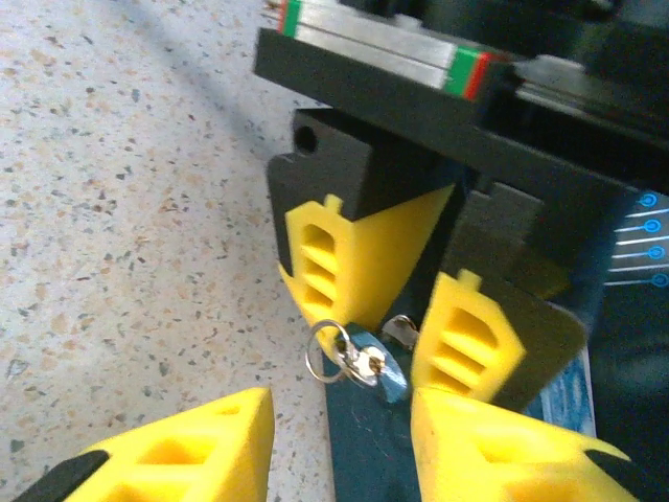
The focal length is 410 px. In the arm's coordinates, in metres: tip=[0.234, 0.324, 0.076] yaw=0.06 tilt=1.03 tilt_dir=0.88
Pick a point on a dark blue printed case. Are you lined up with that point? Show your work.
Dark blue printed case: pixel (366, 460)
Going straight down, the gripper lands at: (191, 388)
Error right in the image ≈ 0.066 m
Error up in the image ≈ -0.031 m
Image right, in the arm's axes = (cos(yaw), sin(yaw)) = (cos(0.06), sin(0.06)) = (0.998, 0.060)
Image up, in the arm's axes = (-sin(yaw), cos(yaw)) = (-0.060, 0.998)
Move = error right × image right + error up × image up = 0.066 × (0.998, 0.060) + (-0.031) × (-0.060, 0.998) = (0.068, -0.027) m
Goal = tip + move = (0.234, 0.324) + (0.068, -0.027) = (0.302, 0.297) m
Distance to move = √(0.068² + (-0.027)²) = 0.073 m
Lined up (within 0.02 m)? 0.073 ≥ 0.02, so no
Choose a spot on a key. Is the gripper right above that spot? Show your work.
Key: pixel (362, 362)
Going straight down, the gripper lands at: (191, 388)
Error right in the image ≈ 0.021 m
Error up in the image ≈ 0.010 m
Image right, in the arm's axes = (cos(yaw), sin(yaw)) = (cos(0.06), sin(0.06)) = (0.998, 0.060)
Image up, in the arm's axes = (-sin(yaw), cos(yaw)) = (-0.060, 0.998)
Move = error right × image right + error up × image up = 0.021 × (0.998, 0.060) + 0.010 × (-0.060, 0.998) = (0.020, 0.011) m
Goal = tip + move = (0.234, 0.324) + (0.020, 0.011) = (0.254, 0.335) m
Distance to move = √(0.020² + 0.011²) = 0.023 m
Lined up (within 0.02 m)? 0.023 ≥ 0.02, so no
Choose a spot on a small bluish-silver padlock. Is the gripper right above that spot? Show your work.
Small bluish-silver padlock: pixel (391, 374)
Going straight down, the gripper lands at: (191, 388)
Error right in the image ≈ 0.022 m
Error up in the image ≈ 0.007 m
Image right, in the arm's axes = (cos(yaw), sin(yaw)) = (cos(0.06), sin(0.06)) = (0.998, 0.060)
Image up, in the arm's axes = (-sin(yaw), cos(yaw)) = (-0.060, 0.998)
Move = error right × image right + error up × image up = 0.022 × (0.998, 0.060) + 0.007 × (-0.060, 0.998) = (0.022, 0.008) m
Goal = tip + move = (0.234, 0.324) + (0.022, 0.008) = (0.256, 0.332) m
Distance to move = √(0.022² + 0.008²) = 0.023 m
Lined up (within 0.02 m)? 0.023 ≥ 0.02, so no
